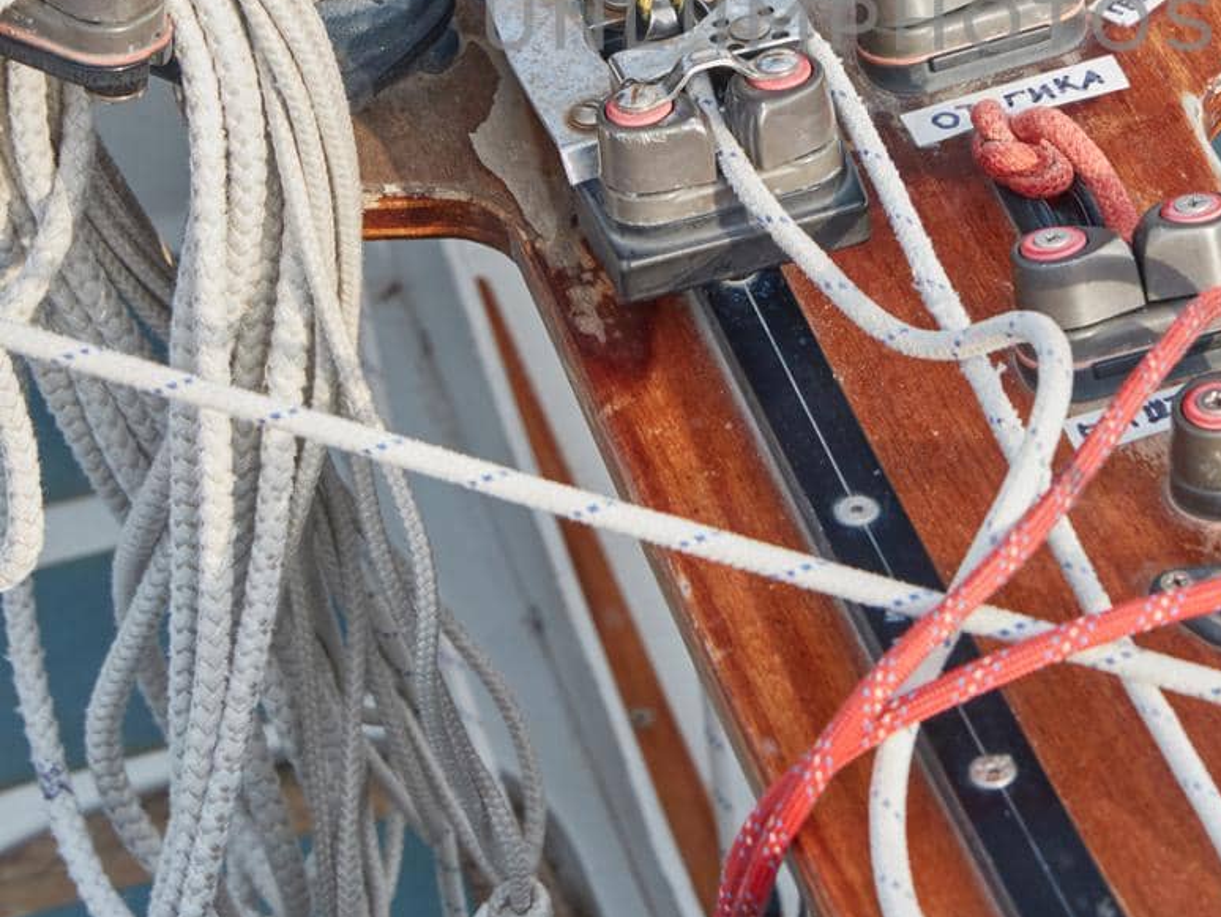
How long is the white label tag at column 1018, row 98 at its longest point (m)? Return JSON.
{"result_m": 0.06}

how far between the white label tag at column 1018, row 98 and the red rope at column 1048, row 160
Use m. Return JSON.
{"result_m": 0.04}

